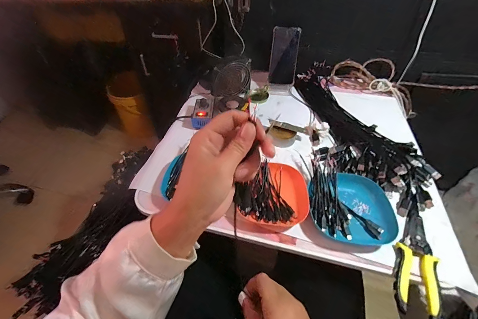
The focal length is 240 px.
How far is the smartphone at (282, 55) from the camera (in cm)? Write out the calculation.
Opposite edges: (287, 27), (281, 85)
True span across the view: about 17.6 cm
Apparent span = sqrt((287 - 281)^2 + (85 - 27)^2) = 58 px
Distance from the camera = focal length * true span / apparent span = 240 * 17.6 / 58 = 72.8 cm
